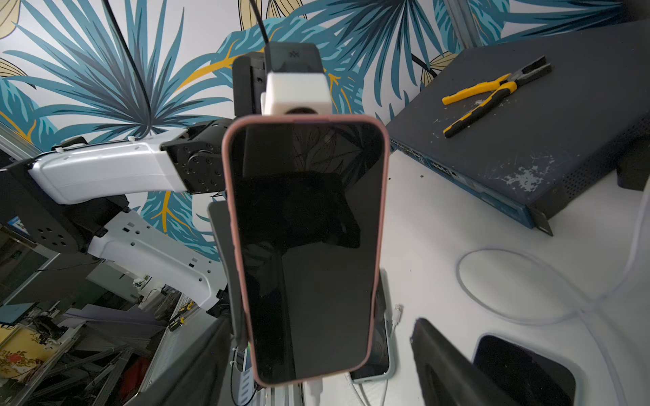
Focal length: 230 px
> If I'm looking through this camera, how far away is the spot at pixel (362, 26)? No need to be exact.
It's roughly 0.57 m from the lens.
> At what distance from the camera does the spot at pixel (439, 57) appear? No need to be exact.
Close to 0.63 m.
> hey which is further back, the spot at pixel (262, 273) or the spot at pixel (183, 185)
Probably the spot at pixel (183, 185).
> What's the spatial distance between the spot at pixel (570, 180) and the spot at pixel (262, 273)? No need to be exact.
Just about 0.36 m.
> In this image, which is closer: the spot at pixel (121, 120) or the spot at pixel (408, 241)?
The spot at pixel (408, 241) is nearer.
> Checking: how far is the spot at pixel (570, 180) from my camera right now? No need to be exact.
Roughly 0.26 m from the viewpoint.
